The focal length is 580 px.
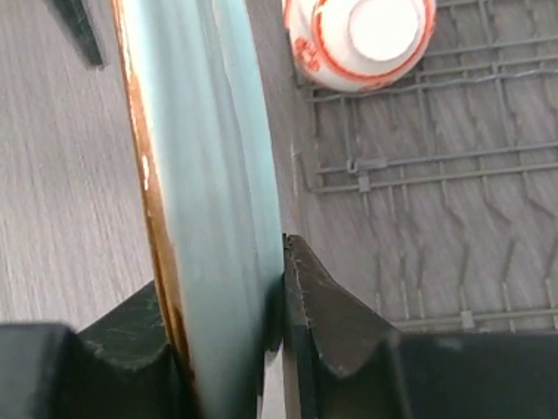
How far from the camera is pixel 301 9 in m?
0.386

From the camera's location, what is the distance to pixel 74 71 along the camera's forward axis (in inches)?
19.04

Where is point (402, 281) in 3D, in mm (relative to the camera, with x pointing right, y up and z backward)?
(87, -50, -415)

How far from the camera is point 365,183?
0.428 metres

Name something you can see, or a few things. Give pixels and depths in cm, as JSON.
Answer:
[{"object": "plate", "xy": [194, 120], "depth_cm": 8.0}]

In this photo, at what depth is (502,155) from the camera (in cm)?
42.8

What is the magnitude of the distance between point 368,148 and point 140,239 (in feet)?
0.614

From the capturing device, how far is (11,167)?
0.469 m

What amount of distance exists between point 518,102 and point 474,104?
3.2 centimetres

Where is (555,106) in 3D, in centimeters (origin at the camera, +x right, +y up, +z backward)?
(20.6, 7.7, -43.1)

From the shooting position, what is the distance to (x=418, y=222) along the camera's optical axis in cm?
42.4

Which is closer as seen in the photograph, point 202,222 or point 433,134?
point 202,222

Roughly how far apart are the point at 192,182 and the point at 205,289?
16 millimetres

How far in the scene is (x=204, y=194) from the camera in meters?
0.082

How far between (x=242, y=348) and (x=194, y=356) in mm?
13

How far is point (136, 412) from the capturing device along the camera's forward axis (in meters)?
0.048

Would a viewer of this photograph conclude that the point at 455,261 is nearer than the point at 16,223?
Yes

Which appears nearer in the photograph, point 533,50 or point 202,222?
point 202,222
